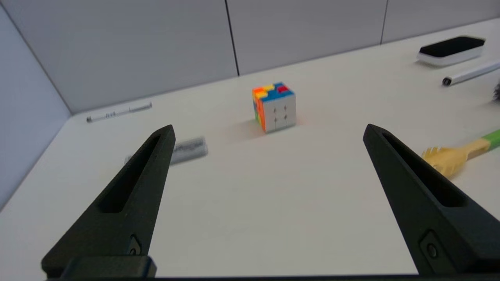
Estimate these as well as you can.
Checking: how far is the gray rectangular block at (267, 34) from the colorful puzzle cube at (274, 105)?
about 29.8 cm

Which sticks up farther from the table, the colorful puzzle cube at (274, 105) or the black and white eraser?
the colorful puzzle cube

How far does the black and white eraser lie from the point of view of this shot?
about 51.2 cm

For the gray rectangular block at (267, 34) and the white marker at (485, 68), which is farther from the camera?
the gray rectangular block

